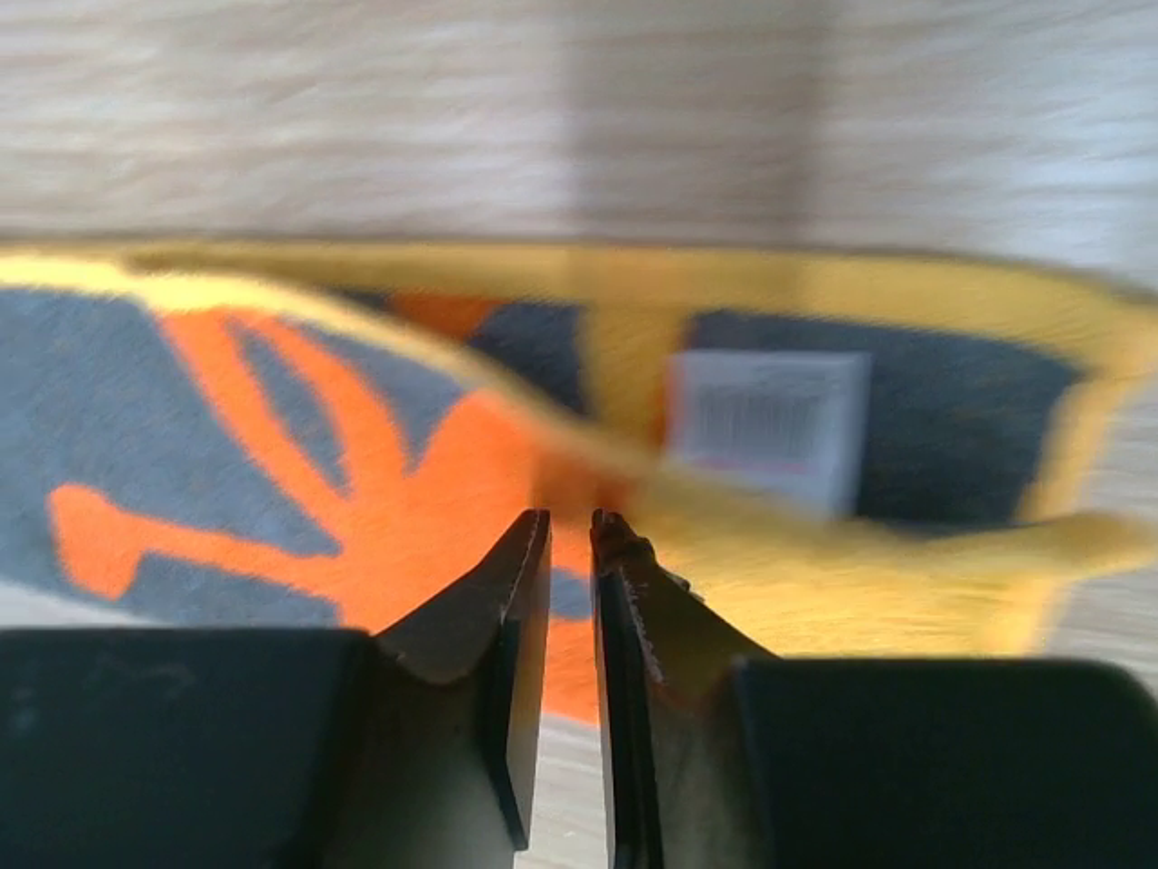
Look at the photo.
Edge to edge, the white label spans 35 mm.
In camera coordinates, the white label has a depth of 130 mm.
